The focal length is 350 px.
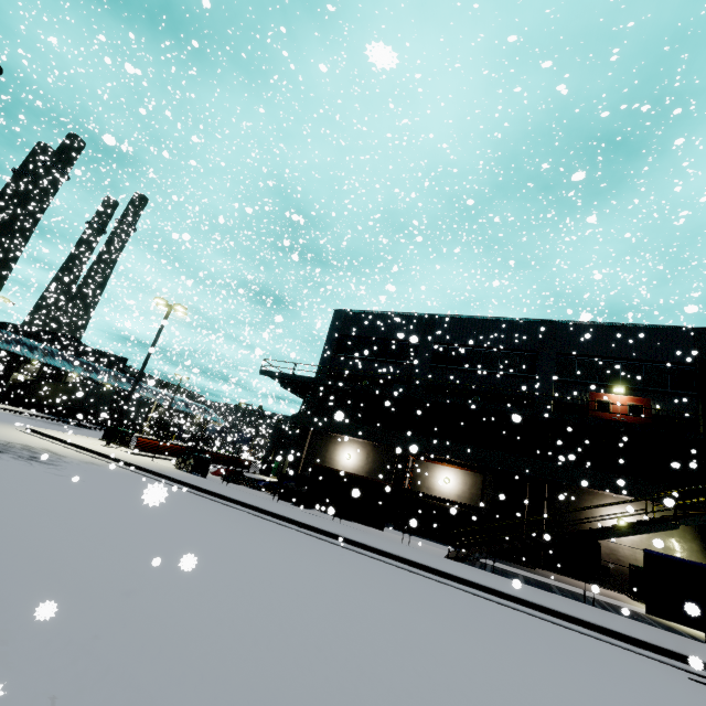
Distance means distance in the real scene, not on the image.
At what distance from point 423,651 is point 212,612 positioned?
3.39 meters

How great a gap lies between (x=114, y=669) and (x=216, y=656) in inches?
42.6

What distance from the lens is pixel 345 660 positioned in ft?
15.7

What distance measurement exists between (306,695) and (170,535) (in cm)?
587

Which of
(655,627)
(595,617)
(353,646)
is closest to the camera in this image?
(353,646)

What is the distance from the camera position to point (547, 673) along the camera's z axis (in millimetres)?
6098

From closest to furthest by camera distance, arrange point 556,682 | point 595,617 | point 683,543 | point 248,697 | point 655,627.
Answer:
point 248,697
point 556,682
point 595,617
point 655,627
point 683,543

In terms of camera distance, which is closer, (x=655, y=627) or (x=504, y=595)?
(x=504, y=595)

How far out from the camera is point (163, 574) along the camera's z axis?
6027mm

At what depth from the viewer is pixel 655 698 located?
6234 millimetres

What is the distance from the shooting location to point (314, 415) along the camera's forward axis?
27.4 metres

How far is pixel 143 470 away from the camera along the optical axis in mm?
16750

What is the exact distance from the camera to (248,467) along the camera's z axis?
3462 centimetres

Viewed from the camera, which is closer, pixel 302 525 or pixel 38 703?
pixel 38 703

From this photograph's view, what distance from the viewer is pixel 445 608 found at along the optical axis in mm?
8234

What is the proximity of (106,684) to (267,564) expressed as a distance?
16.8 feet

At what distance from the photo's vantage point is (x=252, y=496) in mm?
16469

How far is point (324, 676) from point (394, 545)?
389 inches

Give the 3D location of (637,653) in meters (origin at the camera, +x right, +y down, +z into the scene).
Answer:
(6.94, 7.34, 8.62)

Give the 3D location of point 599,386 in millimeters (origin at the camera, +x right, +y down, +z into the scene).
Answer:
(15038, 2052, 21531)

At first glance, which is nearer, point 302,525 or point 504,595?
point 504,595

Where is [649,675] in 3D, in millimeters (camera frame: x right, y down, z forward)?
(6152, 6702, 7332)

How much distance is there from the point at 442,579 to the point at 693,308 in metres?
9.50
